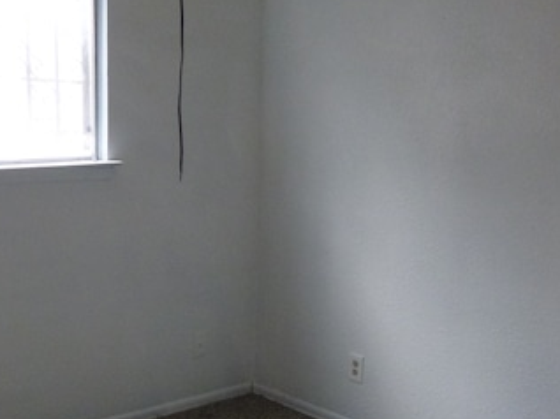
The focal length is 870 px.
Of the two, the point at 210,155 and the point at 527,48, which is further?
the point at 210,155

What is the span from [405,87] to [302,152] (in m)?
0.58

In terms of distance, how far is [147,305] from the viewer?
358 centimetres

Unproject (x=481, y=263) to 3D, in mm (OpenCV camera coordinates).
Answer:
(702, 193, 3150)

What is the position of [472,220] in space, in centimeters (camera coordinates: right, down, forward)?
(67, 4, 316)

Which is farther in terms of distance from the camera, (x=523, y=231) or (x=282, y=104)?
(x=282, y=104)

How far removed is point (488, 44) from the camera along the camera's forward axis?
121 inches

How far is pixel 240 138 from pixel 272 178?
0.23 metres

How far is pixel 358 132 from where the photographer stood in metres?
3.51

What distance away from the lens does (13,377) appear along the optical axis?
10.4 ft

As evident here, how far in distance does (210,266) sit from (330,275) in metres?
0.53

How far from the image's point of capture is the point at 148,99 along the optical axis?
137 inches

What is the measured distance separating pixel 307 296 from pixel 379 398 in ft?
1.78

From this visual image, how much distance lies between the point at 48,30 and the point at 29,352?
1227mm

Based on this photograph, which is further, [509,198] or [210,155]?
[210,155]

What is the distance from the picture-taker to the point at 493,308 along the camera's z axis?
3.12 metres

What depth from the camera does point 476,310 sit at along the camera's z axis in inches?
125

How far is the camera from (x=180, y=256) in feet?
12.1

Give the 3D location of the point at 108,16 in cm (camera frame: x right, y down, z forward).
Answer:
(-66, -74, 331)

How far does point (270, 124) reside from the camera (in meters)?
3.85

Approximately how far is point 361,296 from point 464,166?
2.33 ft
